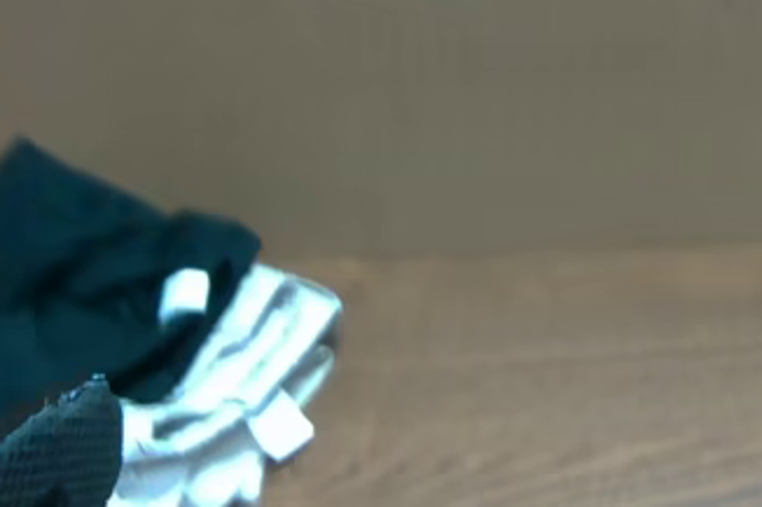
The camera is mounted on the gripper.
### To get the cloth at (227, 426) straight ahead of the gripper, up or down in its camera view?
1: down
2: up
1

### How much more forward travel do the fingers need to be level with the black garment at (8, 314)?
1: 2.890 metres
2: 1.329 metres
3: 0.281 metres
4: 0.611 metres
3

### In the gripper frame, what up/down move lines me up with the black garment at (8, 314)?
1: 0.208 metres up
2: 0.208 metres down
2

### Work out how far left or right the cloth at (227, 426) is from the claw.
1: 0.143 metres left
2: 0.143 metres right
1

